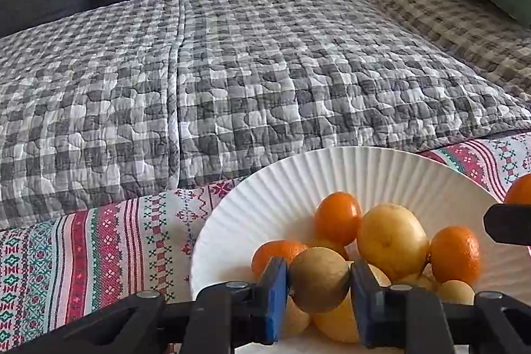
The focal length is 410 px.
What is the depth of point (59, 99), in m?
0.34
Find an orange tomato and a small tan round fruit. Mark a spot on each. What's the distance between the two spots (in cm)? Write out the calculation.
Orange tomato: pixel (337, 216), depth ≈ 26.6 cm
Small tan round fruit: pixel (316, 272), depth ≈ 14.8 cm
Difference in the image plane ≈ 1.6 cm
Depth difference = 26.6 - 14.8 = 11.8 cm
Distance = √(difference in the image plane² + depth difference²) = √(1.6² + 11.8²) = 11.9 cm
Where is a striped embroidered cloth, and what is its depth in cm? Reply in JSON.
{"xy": [22, 302], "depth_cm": 23.5}
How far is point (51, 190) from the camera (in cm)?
29.5
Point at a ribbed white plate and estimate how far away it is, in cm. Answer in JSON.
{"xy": [273, 204], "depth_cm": 28.5}
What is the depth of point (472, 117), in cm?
37.1
